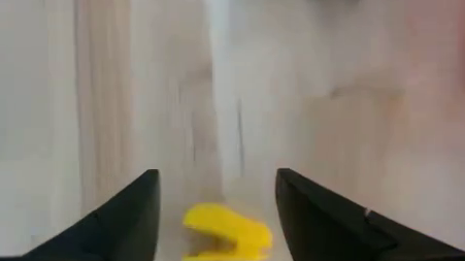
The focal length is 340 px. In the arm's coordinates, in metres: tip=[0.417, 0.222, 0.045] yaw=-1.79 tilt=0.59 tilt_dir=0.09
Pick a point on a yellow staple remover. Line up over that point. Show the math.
Yellow staple remover: pixel (226, 233)
Spot straight below the gripper: (238, 191)
Error right in the image ≈ -0.004 m
Error up in the image ≈ -0.018 m
Image right, in the arm's axes = (cos(yaw), sin(yaw)) = (cos(-1.79), sin(-1.79)) = (-0.217, -0.976)
Image up, in the arm's axes = (-sin(yaw), cos(yaw)) = (0.976, -0.217)
Move = error right × image right + error up × image up = -0.004 × (-0.217, -0.976) + (-0.018) × (0.976, -0.217) = (-0.017, 0.008) m
Goal = tip + move = (0.417, 0.222) + (-0.017, 0.008) = (0.400, 0.230) m
Distance to move = √((-0.017)² + 0.008²) = 0.019 m
Lined up before the move (within 0.02 m)? 0.019 < 0.02, so yes
